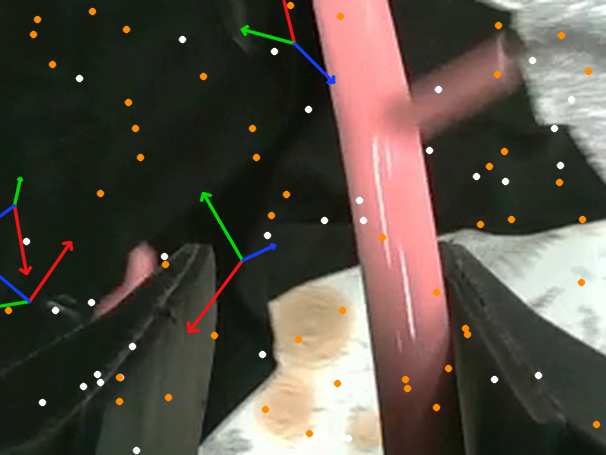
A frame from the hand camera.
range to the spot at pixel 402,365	11.2 cm
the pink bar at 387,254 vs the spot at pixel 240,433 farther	the spot at pixel 240,433
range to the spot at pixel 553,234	46.0 cm
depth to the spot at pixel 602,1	49.6 cm
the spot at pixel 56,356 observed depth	9.8 cm
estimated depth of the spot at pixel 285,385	42.8 cm
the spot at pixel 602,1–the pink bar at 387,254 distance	43.7 cm
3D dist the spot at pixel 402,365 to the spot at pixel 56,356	4.2 cm
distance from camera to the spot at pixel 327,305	43.9 cm
